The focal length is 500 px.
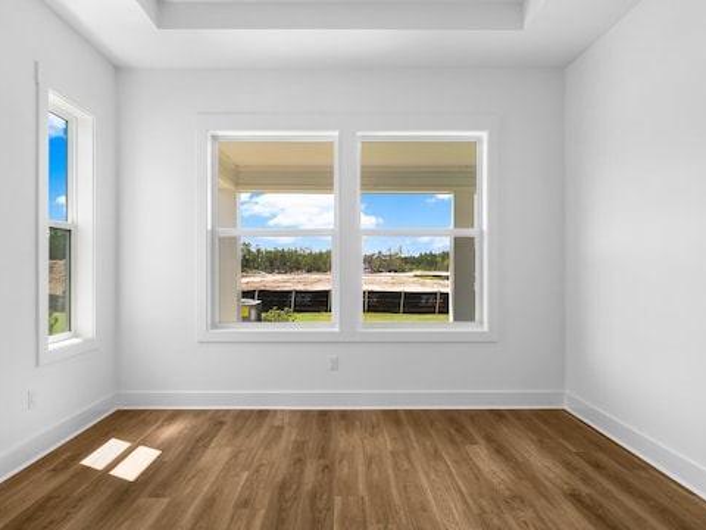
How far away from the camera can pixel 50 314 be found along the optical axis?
10.9ft

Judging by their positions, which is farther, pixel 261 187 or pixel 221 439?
pixel 261 187

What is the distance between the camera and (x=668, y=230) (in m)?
2.83

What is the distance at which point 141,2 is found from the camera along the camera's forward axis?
311cm

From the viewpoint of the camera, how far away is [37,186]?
2.99 meters

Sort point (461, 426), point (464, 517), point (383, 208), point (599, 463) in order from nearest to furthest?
point (464, 517)
point (599, 463)
point (461, 426)
point (383, 208)

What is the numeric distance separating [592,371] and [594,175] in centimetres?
141

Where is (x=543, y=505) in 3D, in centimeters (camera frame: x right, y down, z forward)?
(91, 115, 241)

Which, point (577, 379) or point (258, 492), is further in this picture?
point (577, 379)

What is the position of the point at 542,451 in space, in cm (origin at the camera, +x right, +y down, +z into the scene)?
(117, 115, 311)

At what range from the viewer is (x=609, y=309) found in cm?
344

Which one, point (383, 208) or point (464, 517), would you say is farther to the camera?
point (383, 208)

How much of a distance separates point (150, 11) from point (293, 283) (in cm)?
222

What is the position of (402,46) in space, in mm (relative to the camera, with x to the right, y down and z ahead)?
(355, -1575, 3627)

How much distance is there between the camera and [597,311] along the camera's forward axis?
3590mm

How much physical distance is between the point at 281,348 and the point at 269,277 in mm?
617

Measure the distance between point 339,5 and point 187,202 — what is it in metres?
1.88

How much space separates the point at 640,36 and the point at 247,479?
346 cm

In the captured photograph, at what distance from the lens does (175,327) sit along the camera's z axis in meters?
4.05

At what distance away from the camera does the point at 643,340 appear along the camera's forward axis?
3.06 m

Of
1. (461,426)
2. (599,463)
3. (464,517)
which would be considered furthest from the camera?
(461,426)

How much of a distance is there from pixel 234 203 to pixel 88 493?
2425 millimetres

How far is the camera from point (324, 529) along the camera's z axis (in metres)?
2.18
